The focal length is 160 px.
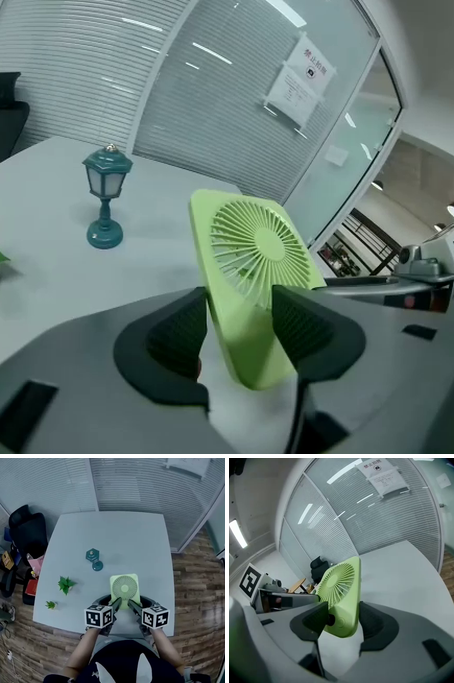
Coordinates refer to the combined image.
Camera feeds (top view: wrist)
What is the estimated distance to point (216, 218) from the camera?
11.7 cm

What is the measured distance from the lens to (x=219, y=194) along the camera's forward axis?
0.126 meters

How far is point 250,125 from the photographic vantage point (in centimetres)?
72.3

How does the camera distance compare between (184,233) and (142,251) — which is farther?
(184,233)

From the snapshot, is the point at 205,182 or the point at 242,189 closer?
the point at 205,182

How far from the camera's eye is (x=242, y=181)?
3.061ft

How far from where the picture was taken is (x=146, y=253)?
311 millimetres

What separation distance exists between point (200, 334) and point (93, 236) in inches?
11.51

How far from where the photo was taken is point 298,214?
6.641 ft

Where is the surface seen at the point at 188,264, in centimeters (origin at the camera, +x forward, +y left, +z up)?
(33.9, 8.4, -8.2)

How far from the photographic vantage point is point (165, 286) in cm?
27.7

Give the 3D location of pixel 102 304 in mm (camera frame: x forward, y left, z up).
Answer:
(199, 191, -122)

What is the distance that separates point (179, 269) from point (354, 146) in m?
2.142

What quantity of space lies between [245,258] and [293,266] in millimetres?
44

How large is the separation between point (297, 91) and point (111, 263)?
3.471ft

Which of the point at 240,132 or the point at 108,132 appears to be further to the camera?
the point at 240,132

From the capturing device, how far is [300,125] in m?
0.777
